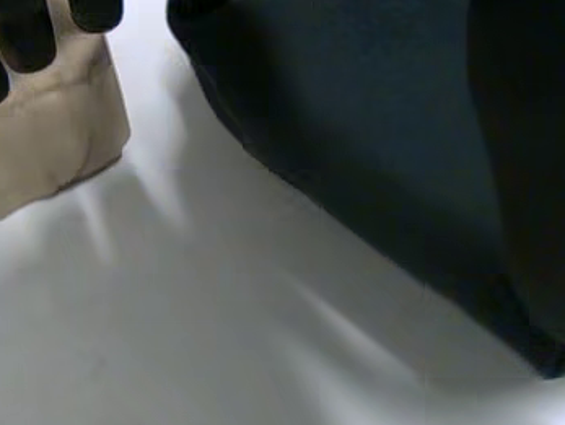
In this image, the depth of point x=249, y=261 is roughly 17.8 cm.
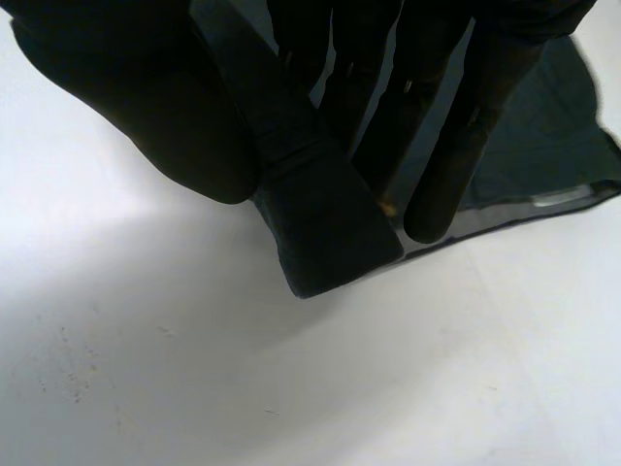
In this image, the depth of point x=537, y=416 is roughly 23.7 cm.
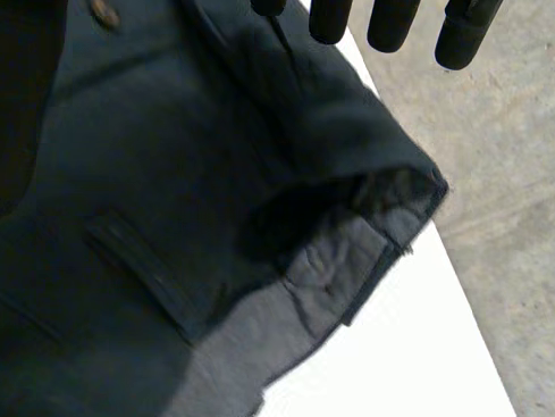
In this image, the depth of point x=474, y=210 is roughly 58.2 cm.
